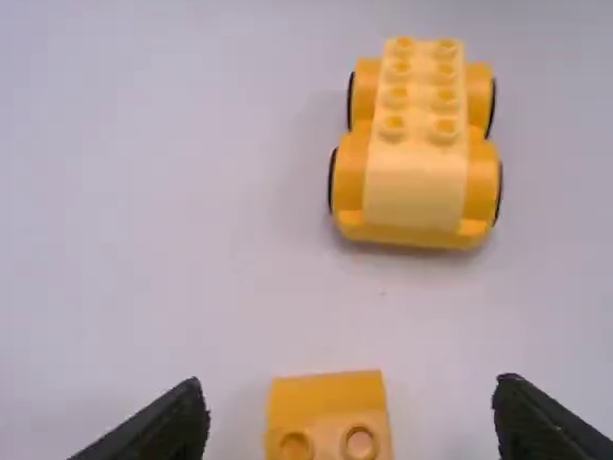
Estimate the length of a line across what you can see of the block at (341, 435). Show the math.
Real span ~ 3.2 cm
Endpoints: (264, 435), (391, 435)
Span in pixels = 391 - 264 = 127 px
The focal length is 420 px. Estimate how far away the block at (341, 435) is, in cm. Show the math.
Distance = focal length * real span / span in pixels = 420 * 3.2 / 127 = 10.6 cm
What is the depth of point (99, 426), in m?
0.13
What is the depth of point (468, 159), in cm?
13.8
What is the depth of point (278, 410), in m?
0.11
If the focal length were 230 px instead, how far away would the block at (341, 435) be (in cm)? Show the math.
Distance = focal length * real span / span in pixels = 230 * 3.2 / 127 = 5.8 cm
